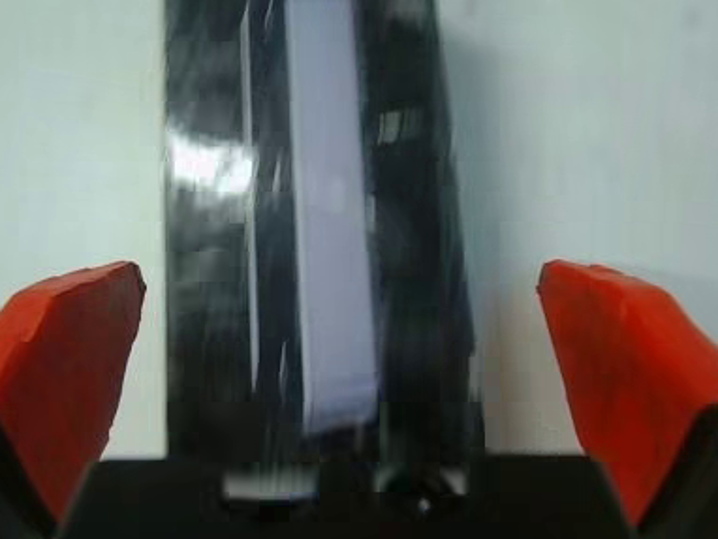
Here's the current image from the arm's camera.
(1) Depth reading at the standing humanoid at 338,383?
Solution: standing humanoid not found
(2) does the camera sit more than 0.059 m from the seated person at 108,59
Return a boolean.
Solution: not visible
